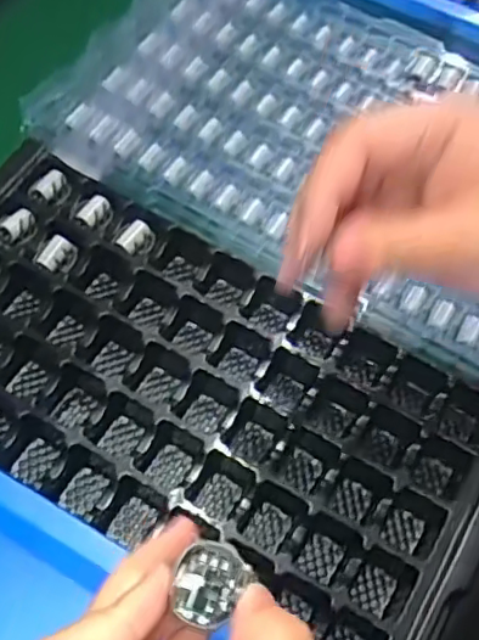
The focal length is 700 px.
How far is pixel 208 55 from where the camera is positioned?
1.815ft

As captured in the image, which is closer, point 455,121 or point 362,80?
point 455,121

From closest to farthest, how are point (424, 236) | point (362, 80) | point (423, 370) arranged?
point (424, 236), point (423, 370), point (362, 80)

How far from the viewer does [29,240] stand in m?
0.443

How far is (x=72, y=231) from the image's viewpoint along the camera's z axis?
0.446m

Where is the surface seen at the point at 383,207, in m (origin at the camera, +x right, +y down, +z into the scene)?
(0.057, -0.043, 0.291)

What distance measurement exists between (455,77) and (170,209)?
9.45 inches

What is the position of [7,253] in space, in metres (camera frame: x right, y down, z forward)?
(-0.141, -0.038, 0.429)

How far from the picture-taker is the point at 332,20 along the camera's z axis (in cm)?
56.7

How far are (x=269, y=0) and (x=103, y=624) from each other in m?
0.501

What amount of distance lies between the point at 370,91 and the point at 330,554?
332mm

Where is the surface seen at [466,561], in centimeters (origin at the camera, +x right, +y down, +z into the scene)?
(11.6, 12.5, 35.4)

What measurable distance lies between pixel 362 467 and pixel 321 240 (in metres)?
0.159

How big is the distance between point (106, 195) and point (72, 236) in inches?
1.49

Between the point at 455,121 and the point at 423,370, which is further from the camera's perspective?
the point at 423,370

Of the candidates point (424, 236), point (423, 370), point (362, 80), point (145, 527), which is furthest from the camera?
point (362, 80)

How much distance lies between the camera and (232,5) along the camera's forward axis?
1.876 ft

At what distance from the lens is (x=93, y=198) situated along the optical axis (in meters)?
0.460

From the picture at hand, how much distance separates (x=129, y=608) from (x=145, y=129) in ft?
1.186

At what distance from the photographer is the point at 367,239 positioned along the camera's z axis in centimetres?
28.3

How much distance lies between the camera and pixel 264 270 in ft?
1.445

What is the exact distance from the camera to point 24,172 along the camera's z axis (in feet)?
1.502
